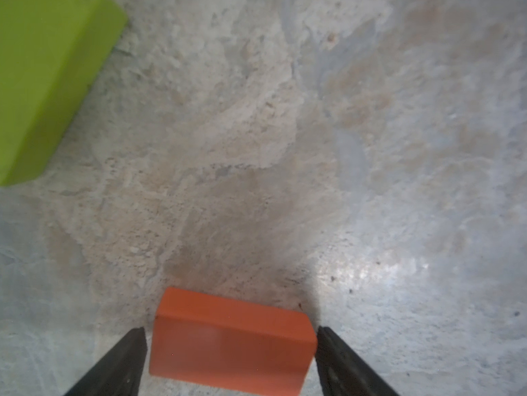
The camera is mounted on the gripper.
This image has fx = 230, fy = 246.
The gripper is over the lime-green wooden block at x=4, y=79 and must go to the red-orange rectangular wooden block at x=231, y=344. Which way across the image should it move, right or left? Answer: Right.
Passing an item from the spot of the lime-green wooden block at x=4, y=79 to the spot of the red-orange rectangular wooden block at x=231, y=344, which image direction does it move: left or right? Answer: Right.
